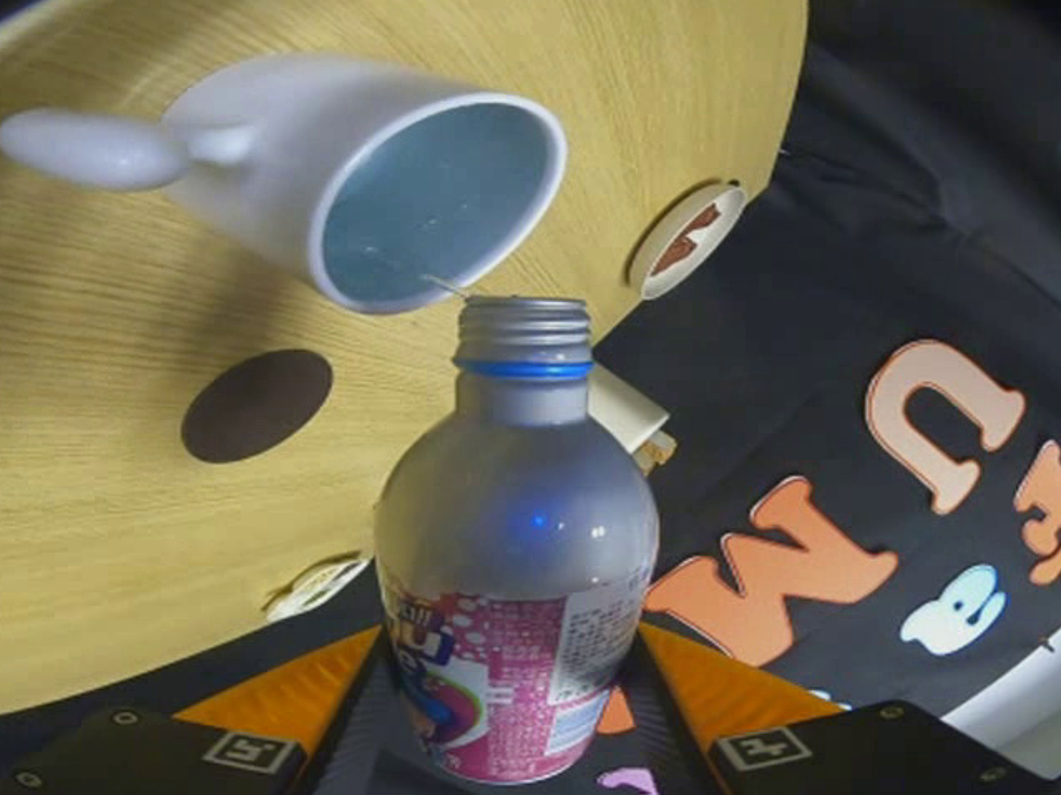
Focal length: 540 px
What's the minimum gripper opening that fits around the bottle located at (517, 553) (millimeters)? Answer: 63 mm
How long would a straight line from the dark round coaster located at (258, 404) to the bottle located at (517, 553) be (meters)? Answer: 0.239 m
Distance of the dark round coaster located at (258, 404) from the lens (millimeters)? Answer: 288 mm
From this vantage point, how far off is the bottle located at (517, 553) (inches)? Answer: 3.9 in
